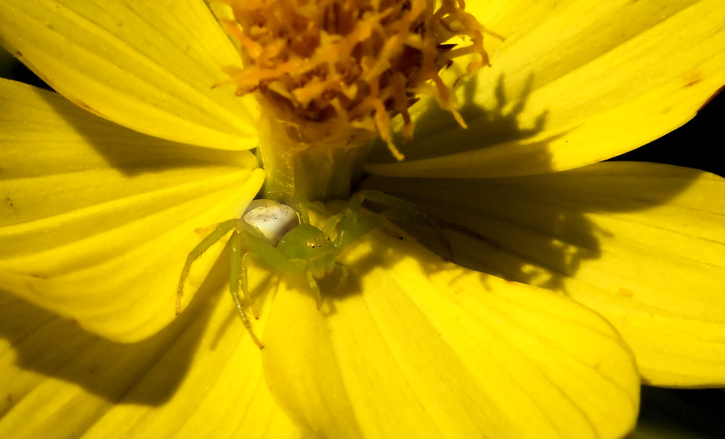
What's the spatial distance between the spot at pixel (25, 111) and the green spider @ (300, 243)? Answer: That's roughly 1.2 cm.
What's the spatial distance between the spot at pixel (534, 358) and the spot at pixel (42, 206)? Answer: That's roughly 2.0 cm.
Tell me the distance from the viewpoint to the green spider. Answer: Depth: 4.5 cm.
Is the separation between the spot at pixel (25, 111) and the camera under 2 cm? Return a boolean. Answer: False
